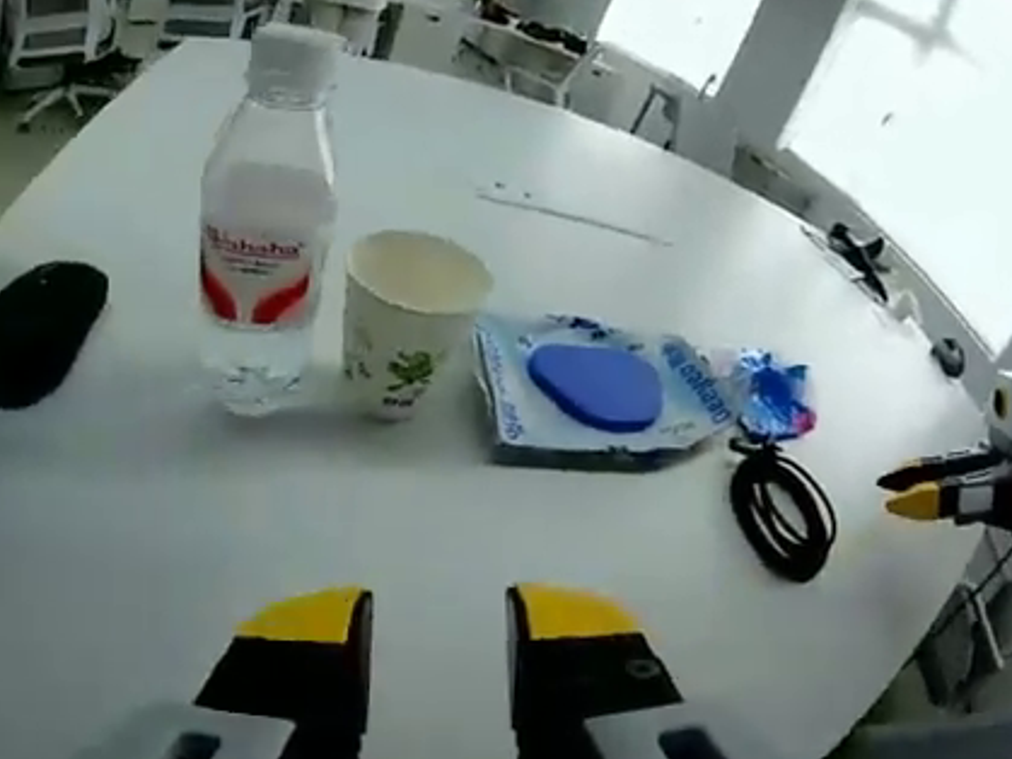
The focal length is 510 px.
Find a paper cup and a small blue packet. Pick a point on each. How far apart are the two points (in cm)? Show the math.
Paper cup: pixel (416, 286), depth ~ 25.2 cm
Small blue packet: pixel (530, 416), depth ~ 29.1 cm
Difference across the image ~ 9.4 cm
Depth difference = 29.1 - 25.2 = 3.9 cm
Distance = sqrt(difference across the image**2 + depth difference**2) = sqrt(9.4**2 + 3.9**2) = 10.2 cm
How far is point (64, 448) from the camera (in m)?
0.191
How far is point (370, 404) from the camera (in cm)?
25.6
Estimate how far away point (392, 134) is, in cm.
58.0
